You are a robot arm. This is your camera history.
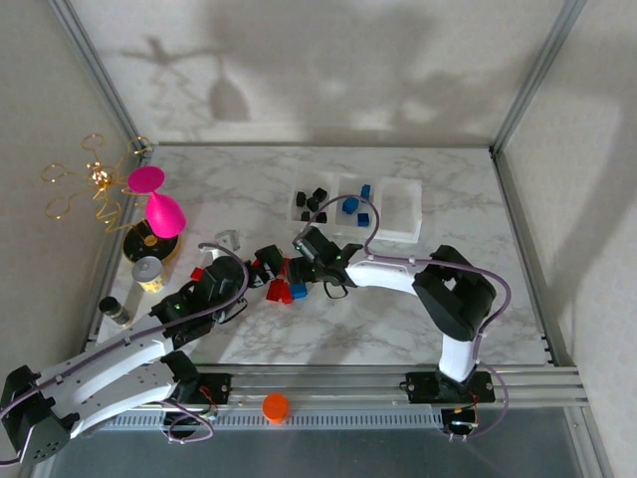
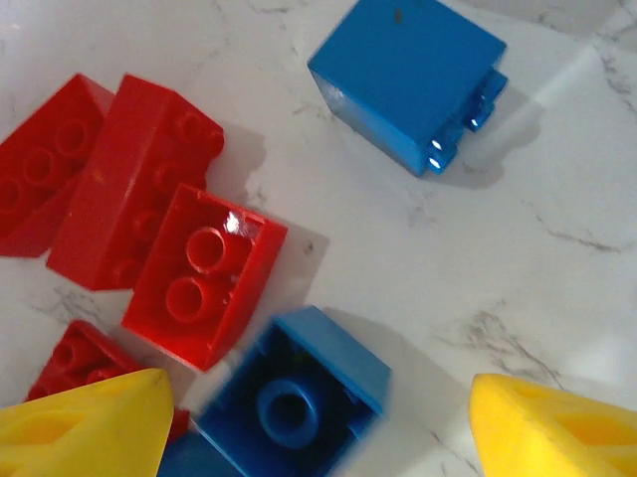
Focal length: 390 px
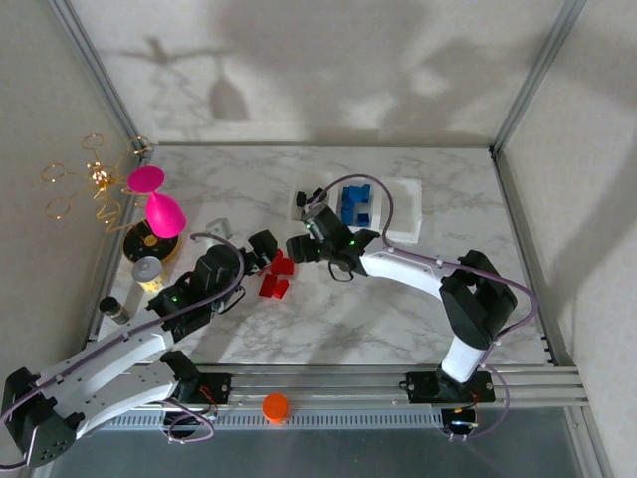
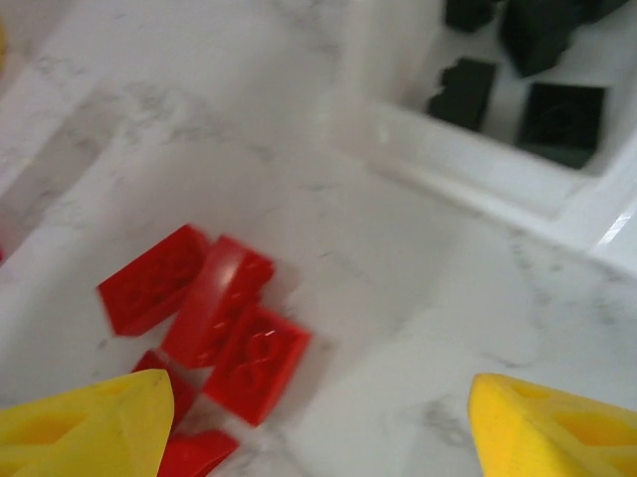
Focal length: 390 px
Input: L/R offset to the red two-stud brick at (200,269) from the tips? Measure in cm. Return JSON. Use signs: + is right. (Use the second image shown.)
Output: {"right_cm": -3.6}
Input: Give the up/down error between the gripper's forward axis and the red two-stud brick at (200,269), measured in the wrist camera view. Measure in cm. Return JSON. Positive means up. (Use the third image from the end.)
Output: {"up_cm": 1.6}
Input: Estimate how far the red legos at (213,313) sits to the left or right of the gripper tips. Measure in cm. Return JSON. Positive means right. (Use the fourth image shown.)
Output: {"right_cm": -5.1}
